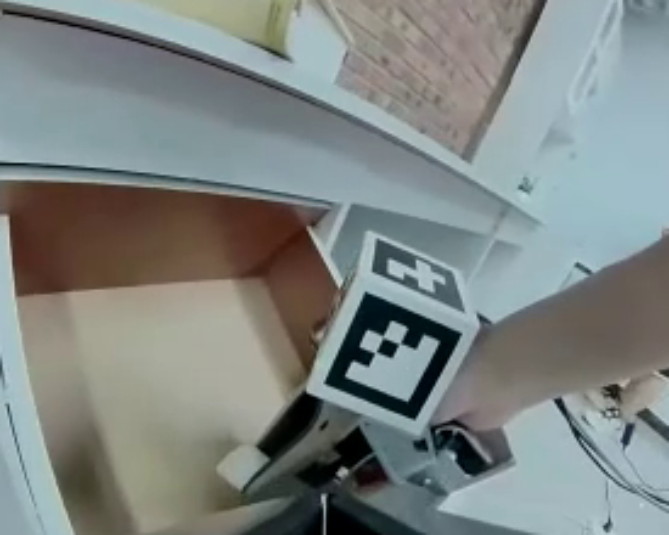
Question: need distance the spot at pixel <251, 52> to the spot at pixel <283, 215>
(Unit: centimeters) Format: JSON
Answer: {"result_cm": 19.5}

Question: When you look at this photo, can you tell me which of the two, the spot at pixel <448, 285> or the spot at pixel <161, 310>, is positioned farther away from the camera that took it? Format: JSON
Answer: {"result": "spot at pixel <161, 310>"}

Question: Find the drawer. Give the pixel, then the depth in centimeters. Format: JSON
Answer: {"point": [142, 375], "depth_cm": 28.1}

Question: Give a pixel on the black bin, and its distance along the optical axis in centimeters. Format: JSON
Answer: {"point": null, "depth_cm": null}

